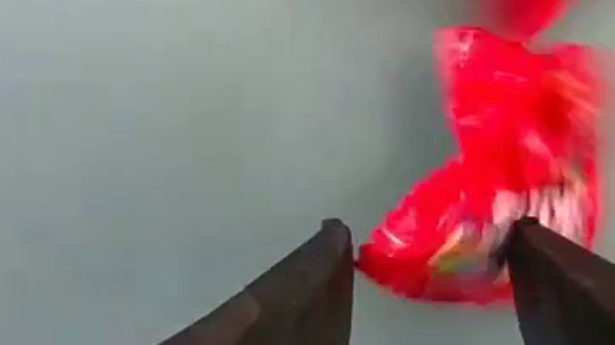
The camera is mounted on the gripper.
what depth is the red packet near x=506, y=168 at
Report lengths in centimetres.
10.0 centimetres
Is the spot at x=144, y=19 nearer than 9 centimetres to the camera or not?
no
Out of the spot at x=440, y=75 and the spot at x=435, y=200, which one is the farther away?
the spot at x=440, y=75
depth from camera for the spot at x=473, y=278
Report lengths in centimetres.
9.8 centimetres
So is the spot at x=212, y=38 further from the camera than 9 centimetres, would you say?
yes
